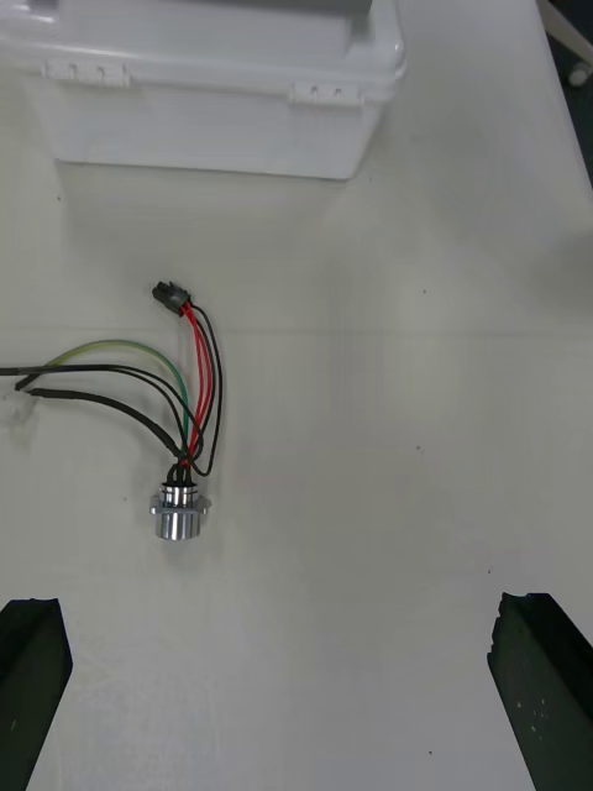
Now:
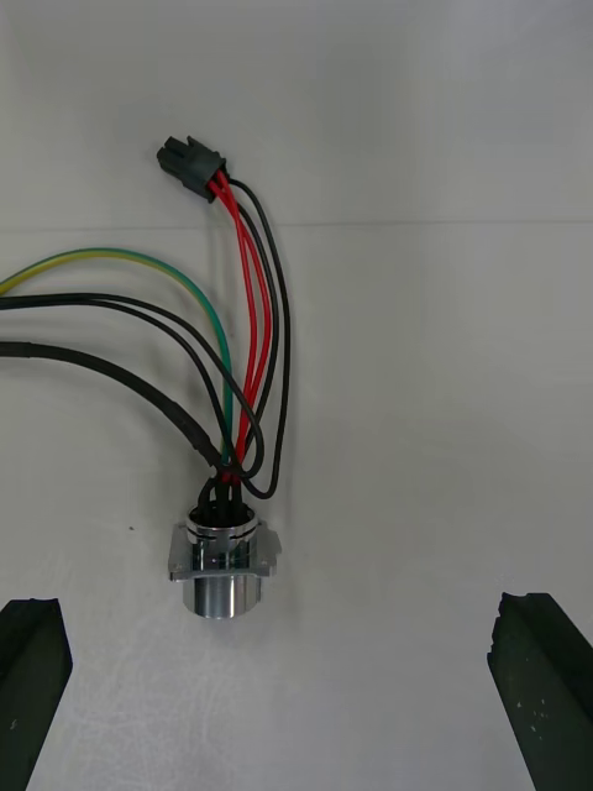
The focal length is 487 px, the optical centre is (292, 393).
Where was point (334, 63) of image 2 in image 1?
[254, 241]
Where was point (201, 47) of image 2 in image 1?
[179, 231]
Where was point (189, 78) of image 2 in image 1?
[171, 247]
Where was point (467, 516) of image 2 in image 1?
[323, 494]
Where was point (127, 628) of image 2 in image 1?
[120, 555]
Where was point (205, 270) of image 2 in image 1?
[175, 353]
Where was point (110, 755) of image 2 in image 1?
[106, 630]
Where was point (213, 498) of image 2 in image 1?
[174, 477]
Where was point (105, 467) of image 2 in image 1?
[112, 463]
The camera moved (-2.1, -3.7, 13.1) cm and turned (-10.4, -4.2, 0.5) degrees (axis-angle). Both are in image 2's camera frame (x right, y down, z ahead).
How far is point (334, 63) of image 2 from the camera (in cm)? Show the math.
Same point in image 1: (254, 241)
Lens distortion: small
Without the rotation = (254, 241) rotated by (10.4, 4.2, -0.5) degrees = (286, 138)
Parallax in y = 138 - 63 = 75 px
Pixels from centre = 138 - 393 = -255 px
Depth = (focal length × move down - pixels from centre × move ahead) / parallax = (487 × (-3.7) - (-255) × 13.1) / 75 = (-1801.9 - (-3340.5)) / 75 = 1538.6 / 75 = 20.5 cm
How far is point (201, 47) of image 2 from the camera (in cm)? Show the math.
Same point in image 1: (179, 231)
Lens distortion: too large to triangulate
Estimated depth ≈ 19.4 cm
